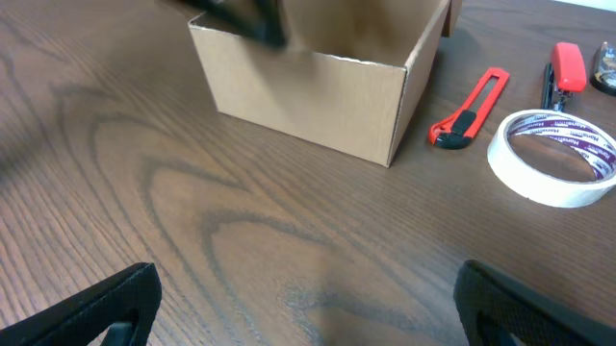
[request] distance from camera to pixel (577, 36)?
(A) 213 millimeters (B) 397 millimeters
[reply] (B) 397 millimeters
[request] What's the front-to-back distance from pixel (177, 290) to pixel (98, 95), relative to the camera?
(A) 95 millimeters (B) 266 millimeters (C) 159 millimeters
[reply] (C) 159 millimeters
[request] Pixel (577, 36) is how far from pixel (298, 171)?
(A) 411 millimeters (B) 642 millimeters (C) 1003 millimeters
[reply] (A) 411 millimeters
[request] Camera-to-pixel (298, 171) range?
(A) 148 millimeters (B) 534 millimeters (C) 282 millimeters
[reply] (C) 282 millimeters
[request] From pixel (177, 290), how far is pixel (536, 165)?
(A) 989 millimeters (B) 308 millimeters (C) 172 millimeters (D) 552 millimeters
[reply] (B) 308 millimeters
